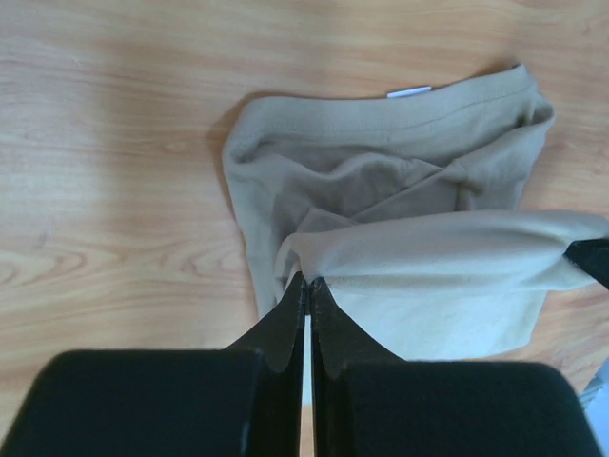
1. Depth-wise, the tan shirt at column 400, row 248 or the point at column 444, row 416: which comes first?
the point at column 444, row 416
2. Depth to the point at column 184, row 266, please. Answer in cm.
about 21.2 centimeters
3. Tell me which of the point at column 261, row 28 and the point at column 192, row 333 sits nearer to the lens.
the point at column 261, row 28
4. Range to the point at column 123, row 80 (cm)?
about 15.6 centimeters
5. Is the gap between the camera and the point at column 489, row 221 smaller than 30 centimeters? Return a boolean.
true
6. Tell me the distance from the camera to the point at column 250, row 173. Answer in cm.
about 19.2 centimeters
